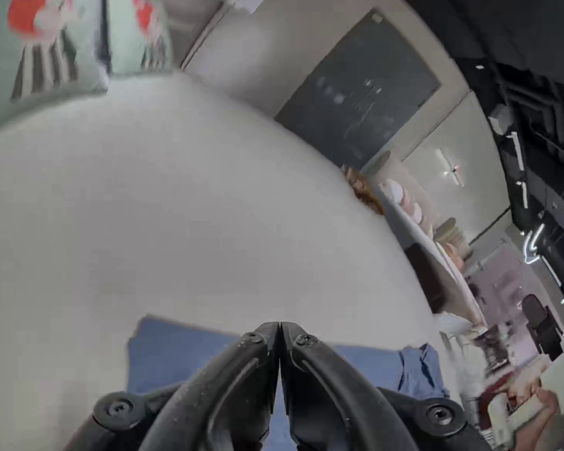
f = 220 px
Operator: Camera-to-pixel (229, 174) range? In cm, please.
Robot: It's roughly 45.4 centimetres from the lens.
Operator: Camera-to-pixel (454, 136) range? In cm, please.
Robot: It's roughly 263.7 centimetres from the lens.
Operator: Camera-to-pixel (246, 126) range? In cm, please.
Robot: It's roughly 79.2 centimetres from the lens.
Operator: Camera-to-pixel (244, 115) range? In cm, please.
Robot: It's roughly 90.1 centimetres from the lens.
Operator: Camera-to-pixel (183, 268) range? In cm, please.
Robot: It's roughly 24.2 centimetres from the lens.
